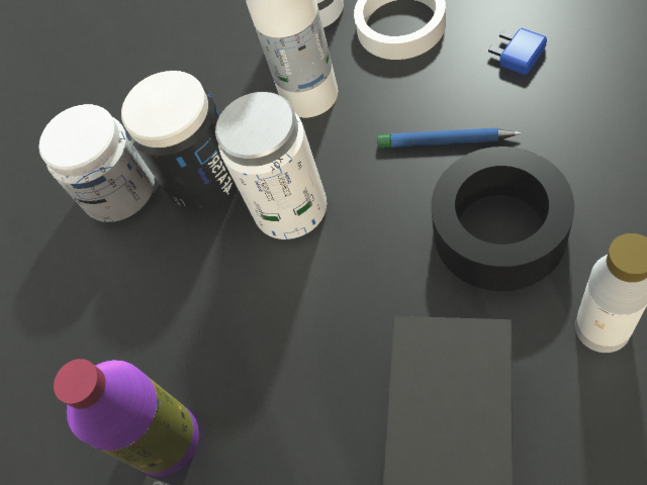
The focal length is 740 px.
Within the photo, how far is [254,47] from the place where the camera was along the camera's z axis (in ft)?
2.657

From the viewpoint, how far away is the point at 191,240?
0.705 m

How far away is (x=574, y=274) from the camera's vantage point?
24.46 inches

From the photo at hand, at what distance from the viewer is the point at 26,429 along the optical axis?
2.110ft

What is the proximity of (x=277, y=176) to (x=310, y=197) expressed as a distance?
0.060 m

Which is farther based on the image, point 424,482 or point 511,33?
point 511,33

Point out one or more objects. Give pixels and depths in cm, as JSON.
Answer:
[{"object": "bottle", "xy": [615, 295], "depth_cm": 50.2}, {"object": "jar", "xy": [178, 137], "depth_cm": 62.7}]

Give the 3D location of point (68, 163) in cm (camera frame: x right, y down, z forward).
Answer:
(-22.5, -7.0, 65.1)

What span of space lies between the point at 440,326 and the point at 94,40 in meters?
0.561

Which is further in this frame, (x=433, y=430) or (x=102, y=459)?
(x=102, y=459)

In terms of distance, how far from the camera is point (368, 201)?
27.21 inches

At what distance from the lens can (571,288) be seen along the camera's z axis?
0.616 m

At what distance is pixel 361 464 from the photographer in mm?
579

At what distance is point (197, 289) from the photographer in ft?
2.228

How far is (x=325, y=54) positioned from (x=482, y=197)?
0.657 ft

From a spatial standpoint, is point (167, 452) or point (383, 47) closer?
point (167, 452)

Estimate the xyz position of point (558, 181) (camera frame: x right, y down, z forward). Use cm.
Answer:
(19.5, -5.1, 61.1)

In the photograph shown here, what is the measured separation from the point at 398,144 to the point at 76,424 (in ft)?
1.255
